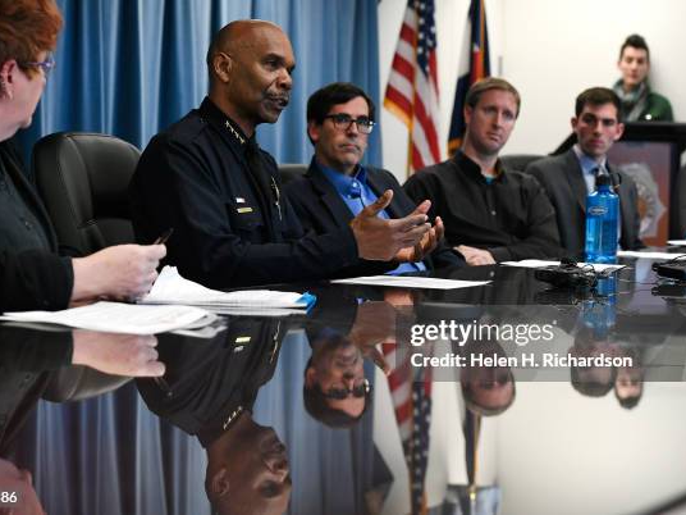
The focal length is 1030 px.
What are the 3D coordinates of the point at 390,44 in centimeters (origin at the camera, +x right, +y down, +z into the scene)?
(30, -134, 648)

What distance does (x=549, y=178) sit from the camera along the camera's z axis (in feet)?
13.7

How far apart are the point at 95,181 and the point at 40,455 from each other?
176 centimetres

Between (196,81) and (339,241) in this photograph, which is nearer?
(339,241)

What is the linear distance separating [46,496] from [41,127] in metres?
2.77

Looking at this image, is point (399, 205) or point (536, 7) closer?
point (399, 205)

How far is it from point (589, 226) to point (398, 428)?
237 cm

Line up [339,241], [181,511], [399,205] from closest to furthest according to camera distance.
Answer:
[181,511] < [339,241] < [399,205]

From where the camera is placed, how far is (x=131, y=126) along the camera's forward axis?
3.73 m

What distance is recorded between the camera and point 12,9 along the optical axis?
5.24ft

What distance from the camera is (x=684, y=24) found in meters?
8.09

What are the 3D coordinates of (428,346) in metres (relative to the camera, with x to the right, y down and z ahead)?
(0.10, 0.11, 1.22)

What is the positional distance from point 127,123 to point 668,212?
299 centimetres

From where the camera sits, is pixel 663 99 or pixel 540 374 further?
pixel 663 99

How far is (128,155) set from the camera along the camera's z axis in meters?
2.50

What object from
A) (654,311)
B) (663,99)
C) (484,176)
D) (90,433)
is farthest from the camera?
(663,99)

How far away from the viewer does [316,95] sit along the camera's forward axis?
3378 mm

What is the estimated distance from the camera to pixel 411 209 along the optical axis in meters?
3.36

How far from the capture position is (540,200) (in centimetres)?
396

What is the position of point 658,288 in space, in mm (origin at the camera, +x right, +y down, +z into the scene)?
(623, 62, 2037)

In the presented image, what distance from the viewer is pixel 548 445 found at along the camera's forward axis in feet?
2.51

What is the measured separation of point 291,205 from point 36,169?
792 millimetres

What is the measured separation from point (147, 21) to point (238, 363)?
2979 mm
